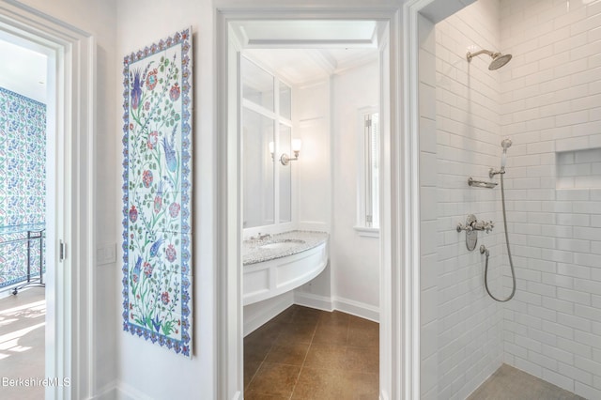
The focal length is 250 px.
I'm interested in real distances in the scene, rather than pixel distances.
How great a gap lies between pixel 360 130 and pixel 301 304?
7.26 feet

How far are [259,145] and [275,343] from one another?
1969 mm

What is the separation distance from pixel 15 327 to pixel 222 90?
3.44 metres

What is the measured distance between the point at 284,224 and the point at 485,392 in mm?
2199

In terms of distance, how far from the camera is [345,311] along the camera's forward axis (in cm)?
296

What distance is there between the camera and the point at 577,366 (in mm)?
1662

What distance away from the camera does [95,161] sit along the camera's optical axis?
4.80 feet

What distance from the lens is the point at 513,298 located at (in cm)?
193

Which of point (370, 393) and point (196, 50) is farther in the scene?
point (370, 393)

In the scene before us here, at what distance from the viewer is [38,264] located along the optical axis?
406cm

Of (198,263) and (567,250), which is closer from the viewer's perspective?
(198,263)

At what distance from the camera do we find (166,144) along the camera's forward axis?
136cm

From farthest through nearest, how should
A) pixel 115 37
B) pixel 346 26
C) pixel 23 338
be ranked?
pixel 23 338
pixel 115 37
pixel 346 26

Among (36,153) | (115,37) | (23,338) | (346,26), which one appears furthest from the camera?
(36,153)

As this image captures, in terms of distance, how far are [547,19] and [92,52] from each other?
2.96 metres

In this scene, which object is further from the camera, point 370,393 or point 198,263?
point 370,393

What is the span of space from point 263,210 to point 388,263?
173 centimetres

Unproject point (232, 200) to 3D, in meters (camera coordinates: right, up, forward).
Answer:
(-0.36, 0.00, 1.33)

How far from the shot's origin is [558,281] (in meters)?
1.74

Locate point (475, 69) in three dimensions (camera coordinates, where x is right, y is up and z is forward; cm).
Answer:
(117, 88, 169)

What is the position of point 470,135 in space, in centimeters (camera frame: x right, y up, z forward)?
(111, 42, 165)

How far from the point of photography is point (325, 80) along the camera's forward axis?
10.1ft

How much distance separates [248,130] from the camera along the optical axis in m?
2.61
